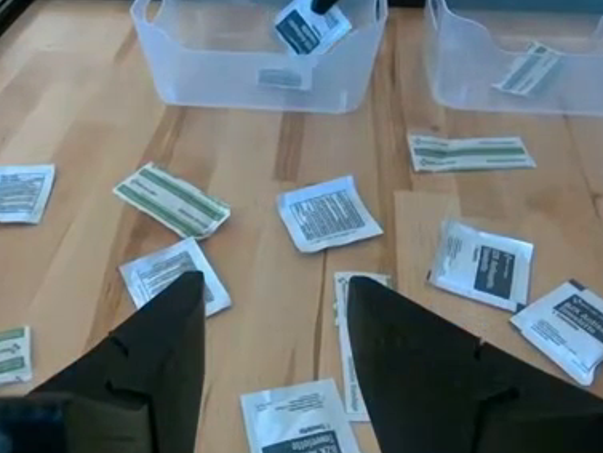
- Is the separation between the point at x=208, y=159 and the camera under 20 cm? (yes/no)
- no
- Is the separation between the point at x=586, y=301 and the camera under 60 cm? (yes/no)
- yes
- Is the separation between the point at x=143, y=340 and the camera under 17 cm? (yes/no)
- yes
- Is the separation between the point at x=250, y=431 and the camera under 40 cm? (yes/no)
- yes
